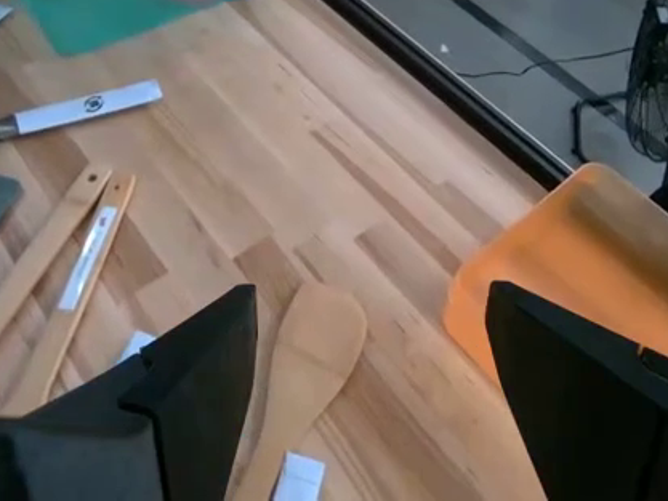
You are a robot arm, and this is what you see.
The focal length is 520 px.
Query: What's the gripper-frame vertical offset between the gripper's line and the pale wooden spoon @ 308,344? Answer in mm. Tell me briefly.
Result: Roughly 170 mm down.
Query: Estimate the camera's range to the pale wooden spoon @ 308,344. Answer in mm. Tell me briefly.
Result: Roughly 382 mm.
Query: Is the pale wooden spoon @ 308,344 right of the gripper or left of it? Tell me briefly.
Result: Left, judging by the image.
